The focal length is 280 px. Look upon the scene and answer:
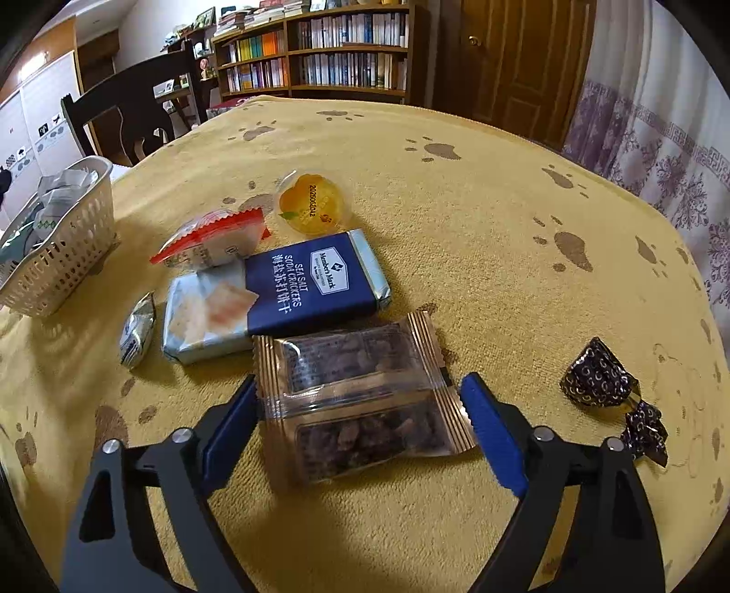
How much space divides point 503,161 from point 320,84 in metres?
1.67

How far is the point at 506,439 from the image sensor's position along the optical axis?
6.9cm

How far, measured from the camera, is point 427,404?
0.10m

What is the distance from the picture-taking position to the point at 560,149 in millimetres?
1068

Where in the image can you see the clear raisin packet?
(361, 402)

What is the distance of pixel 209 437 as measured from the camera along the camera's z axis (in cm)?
6.7

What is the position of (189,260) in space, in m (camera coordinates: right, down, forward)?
(-0.087, -0.020, 0.120)

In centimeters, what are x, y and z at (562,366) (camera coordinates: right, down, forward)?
(10.6, 3.5, 11.9)

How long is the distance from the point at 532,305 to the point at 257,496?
170mm

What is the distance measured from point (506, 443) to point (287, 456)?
0.08m

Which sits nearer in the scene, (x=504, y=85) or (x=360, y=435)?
(x=360, y=435)

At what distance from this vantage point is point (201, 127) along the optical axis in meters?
0.31

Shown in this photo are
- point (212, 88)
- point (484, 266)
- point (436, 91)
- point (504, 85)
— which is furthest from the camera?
point (212, 88)

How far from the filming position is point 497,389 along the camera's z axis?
0.12m

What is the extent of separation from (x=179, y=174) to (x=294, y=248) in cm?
21.8

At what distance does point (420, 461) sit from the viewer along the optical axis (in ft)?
0.32

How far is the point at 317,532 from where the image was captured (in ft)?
0.26

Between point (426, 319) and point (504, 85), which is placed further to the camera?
point (504, 85)
